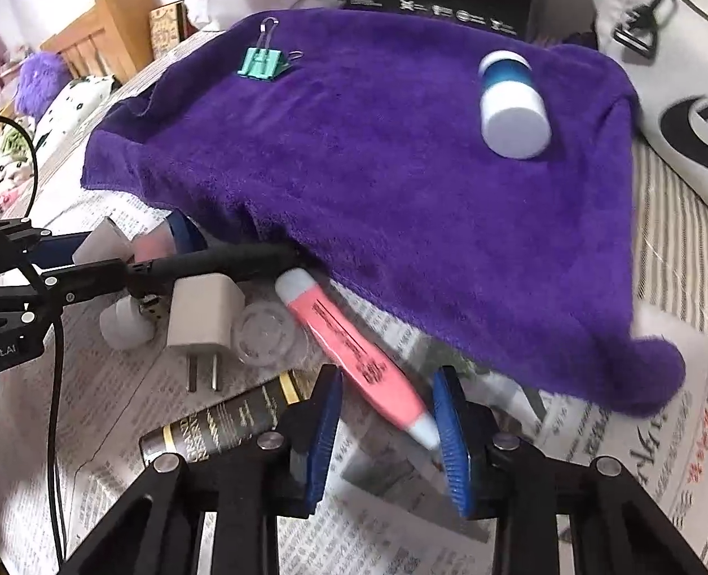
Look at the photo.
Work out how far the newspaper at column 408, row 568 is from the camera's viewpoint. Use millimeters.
92 millimeters
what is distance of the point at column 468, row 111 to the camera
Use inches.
7.4 inches
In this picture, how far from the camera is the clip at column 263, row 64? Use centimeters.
23.1 centimeters
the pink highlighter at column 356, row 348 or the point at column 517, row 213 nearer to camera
the pink highlighter at column 356, row 348
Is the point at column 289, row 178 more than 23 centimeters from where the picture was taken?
no
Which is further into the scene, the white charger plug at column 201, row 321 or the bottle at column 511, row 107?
the bottle
